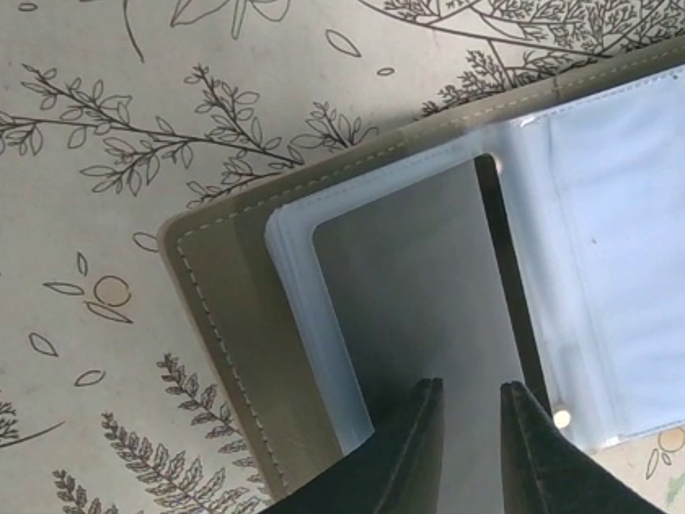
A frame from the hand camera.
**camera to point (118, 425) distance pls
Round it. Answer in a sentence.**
Seen from the camera, point (118, 425) lies at a depth of 18 cm.

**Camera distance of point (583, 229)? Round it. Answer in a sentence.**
As far as I can tell, point (583, 229) is 17 cm from the camera.

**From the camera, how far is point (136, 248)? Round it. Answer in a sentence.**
The distance between the lens and point (136, 248) is 17 cm.

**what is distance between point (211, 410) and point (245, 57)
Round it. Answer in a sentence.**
Point (211, 410) and point (245, 57) sit about 8 cm from each other.

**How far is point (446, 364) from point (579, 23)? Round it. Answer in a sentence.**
Point (579, 23) lies at a distance from point (446, 364) of about 9 cm.

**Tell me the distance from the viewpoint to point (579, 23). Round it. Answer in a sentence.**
From where the picture was taken, point (579, 23) is about 17 cm away.

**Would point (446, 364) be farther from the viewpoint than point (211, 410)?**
No.

